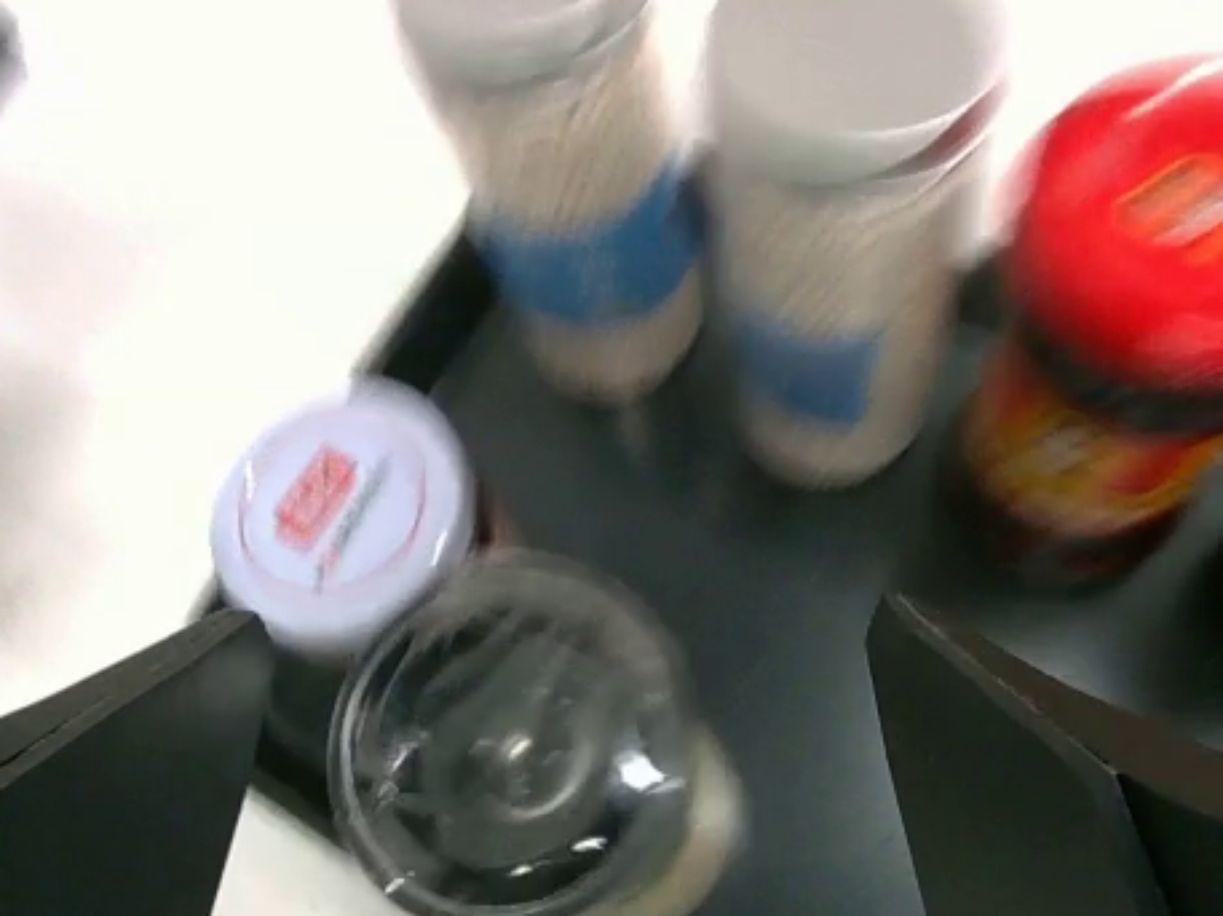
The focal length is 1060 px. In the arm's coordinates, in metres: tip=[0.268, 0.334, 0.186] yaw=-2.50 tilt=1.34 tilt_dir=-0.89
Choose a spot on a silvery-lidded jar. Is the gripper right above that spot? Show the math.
Silvery-lidded jar: pixel (533, 788)
Going straight down, the gripper lands at: (598, 674)
Error right in the image ≈ -0.011 m
Error up in the image ≈ -0.017 m
Image right, in the arm's axes = (cos(yaw), sin(yaw)) = (cos(-2.50), sin(-2.50)) = (-0.801, -0.598)
Image up, in the arm's axes = (-sin(yaw), cos(yaw)) = (0.598, -0.801)
Move = error right × image right + error up × image up = -0.011 × (-0.801, -0.598) + (-0.017) × (0.598, -0.801) = (-0.001, 0.020) m
New position = tip + move = (0.268, 0.334) + (-0.001, 0.020) = (0.267, 0.354) m
Length of the move = √((-0.001)² + 0.020²) = 0.02002 m
Lined up (within 0.02 m)? 0.02002 ≥ 0.02, so no
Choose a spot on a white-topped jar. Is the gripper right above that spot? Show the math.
White-topped jar: pixel (343, 515)
Going straight down, the gripper lands at: (598, 674)
Error right in the image ≈ -0.066 m
Error up in the image ≈ 0.053 m
Image right, in the arm's axes = (cos(yaw), sin(yaw)) = (cos(-2.50), sin(-2.50)) = (-0.801, -0.598)
Image up, in the arm's axes = (-sin(yaw), cos(yaw)) = (0.598, -0.801)
Move = error right × image right + error up × image up = -0.066 × (-0.801, -0.598) + 0.053 × (0.598, -0.801) = (0.085, -0.003) m
New position = tip + move = (0.268, 0.334) + (0.085, -0.003) = (0.353, 0.331) m
Length of the move = √(0.085² + (-0.003)²) = 0.085 m
Lined up (within 0.02 m)? 0.085 ≥ 0.02, so no
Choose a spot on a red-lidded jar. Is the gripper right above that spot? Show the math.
Red-lidded jar: pixel (1189, 261)
Going straight down, the gripper lands at: (598, 674)
Error right in the image ≈ 0.107 m
Error up in the image ≈ 0.068 m
Image right, in the arm's axes = (cos(yaw), sin(yaw)) = (cos(-2.50), sin(-2.50)) = (-0.801, -0.598)
Image up, in the arm's axes = (-sin(yaw), cos(yaw)) = (0.598, -0.801)
Move = error right × image right + error up × image up = 0.107 × (-0.801, -0.598) + 0.068 × (0.598, -0.801) = (-0.045, -0.118) m
New position = tip + move = (0.268, 0.334) + (-0.045, -0.118) = (0.223, 0.216) m
Length of the move = √((-0.045)² + (-0.118)²) = 0.126 m
Lined up (within 0.02 m)? 0.126 ≥ 0.02, so no
